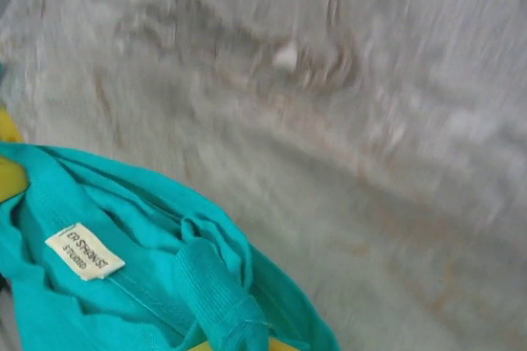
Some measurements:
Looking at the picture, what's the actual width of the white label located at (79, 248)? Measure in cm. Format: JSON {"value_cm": 1.4}
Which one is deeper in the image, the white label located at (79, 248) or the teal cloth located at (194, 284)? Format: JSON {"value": "white label"}
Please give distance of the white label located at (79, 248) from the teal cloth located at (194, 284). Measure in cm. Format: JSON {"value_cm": 7.9}
